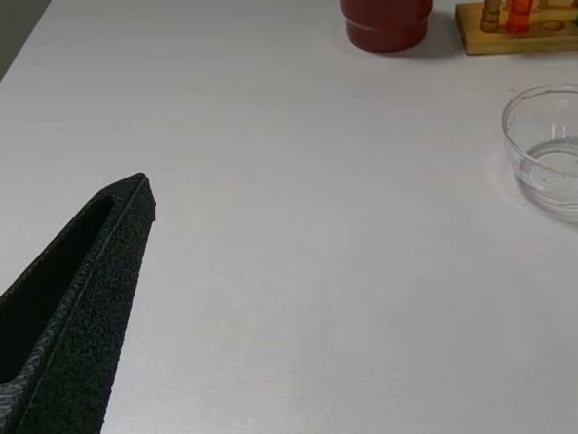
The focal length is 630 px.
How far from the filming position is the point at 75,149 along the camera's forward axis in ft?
1.535

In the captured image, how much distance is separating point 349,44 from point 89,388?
1.528 ft

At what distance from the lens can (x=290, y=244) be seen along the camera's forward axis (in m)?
0.379

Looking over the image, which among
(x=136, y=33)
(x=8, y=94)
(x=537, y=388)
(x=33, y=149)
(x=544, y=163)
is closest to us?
(x=537, y=388)

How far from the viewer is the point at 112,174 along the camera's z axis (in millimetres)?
444

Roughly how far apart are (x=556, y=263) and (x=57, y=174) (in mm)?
333

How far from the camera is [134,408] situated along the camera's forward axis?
31.7 cm

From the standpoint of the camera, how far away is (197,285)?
14.43 inches

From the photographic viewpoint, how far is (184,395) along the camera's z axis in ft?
1.042

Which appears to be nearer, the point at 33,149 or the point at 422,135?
the point at 422,135

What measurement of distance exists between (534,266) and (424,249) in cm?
6.3

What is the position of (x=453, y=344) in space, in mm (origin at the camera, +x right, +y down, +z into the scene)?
(85, 66, 318)

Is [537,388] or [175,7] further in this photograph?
[175,7]

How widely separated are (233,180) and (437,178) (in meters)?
0.135

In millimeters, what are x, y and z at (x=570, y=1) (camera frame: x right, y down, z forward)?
(238, -182, 509)

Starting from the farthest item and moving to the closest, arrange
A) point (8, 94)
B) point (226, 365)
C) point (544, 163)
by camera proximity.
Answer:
1. point (8, 94)
2. point (544, 163)
3. point (226, 365)

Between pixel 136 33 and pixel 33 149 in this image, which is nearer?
pixel 33 149

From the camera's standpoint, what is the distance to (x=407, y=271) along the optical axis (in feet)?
1.163

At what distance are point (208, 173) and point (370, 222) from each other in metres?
0.120

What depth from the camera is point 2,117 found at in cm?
50.6

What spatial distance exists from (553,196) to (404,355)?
0.483ft

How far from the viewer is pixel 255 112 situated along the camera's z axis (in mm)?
473

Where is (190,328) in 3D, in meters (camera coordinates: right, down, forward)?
(-0.052, 0.060, 0.346)
